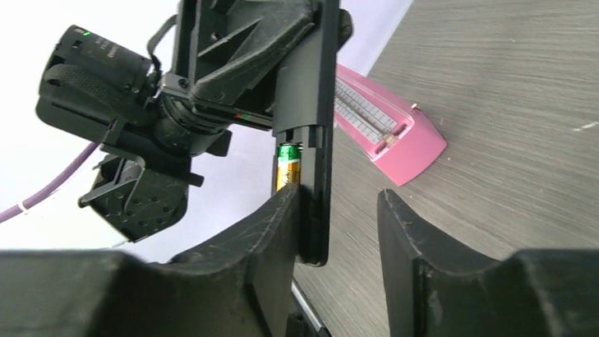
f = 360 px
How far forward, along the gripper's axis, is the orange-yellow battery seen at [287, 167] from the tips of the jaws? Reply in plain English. For the fingertips to be even with the orange-yellow battery seen at [287, 167], the arm must advance 1.1 centimetres.
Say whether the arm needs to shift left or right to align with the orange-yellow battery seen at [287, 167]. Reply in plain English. In this image, the orange-yellow battery seen at [287, 167] sits on the gripper's left.
